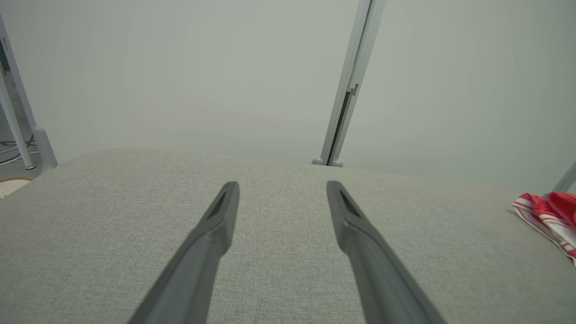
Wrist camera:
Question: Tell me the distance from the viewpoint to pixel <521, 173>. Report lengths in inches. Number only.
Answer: 33.2

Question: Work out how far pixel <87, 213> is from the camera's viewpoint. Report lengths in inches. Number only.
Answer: 9.8

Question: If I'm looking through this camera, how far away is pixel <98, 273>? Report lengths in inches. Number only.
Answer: 7.4

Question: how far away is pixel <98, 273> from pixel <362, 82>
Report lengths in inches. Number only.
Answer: 28.6

